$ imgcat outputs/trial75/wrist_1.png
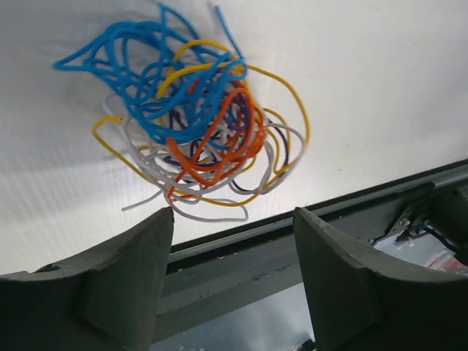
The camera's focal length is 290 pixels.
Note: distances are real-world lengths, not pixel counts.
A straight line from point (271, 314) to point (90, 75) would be 425 millimetres long.
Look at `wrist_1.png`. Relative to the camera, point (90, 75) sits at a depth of 125 millimetres.
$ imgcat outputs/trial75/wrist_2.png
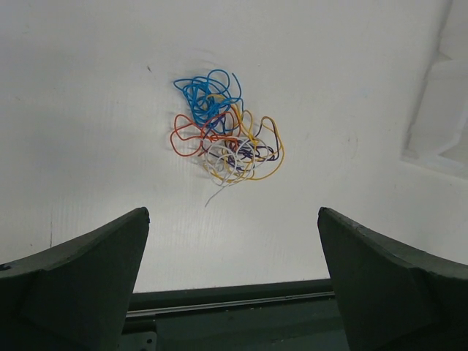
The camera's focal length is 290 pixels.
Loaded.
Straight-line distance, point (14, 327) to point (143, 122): 285 millimetres.
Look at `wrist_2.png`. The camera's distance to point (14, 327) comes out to 63 millimetres.
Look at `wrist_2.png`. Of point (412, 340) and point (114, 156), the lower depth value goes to point (412, 340).
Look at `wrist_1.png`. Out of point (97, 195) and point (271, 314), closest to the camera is point (97, 195).
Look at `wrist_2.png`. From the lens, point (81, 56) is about 288 millimetres away.
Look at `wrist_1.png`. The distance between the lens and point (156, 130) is 115 millimetres.
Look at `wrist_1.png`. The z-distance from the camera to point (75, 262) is 80 millimetres.
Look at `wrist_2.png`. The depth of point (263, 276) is 431 millimetres.
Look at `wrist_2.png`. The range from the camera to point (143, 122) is 324 millimetres.
